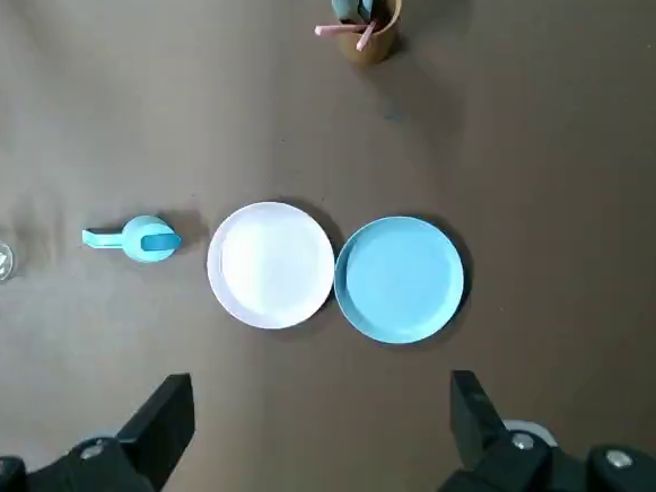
Query: Before the grasp: does the round plate at (271, 260) fit within a 40 centimetres grip aperture?
[A] No
[B] Yes
Result: [B] Yes
Query: Between the round plate at (271, 260) and the handle at (152, 243), what's the distance?
[A] 28.7 centimetres
[B] 16.2 centimetres
Result: [B] 16.2 centimetres
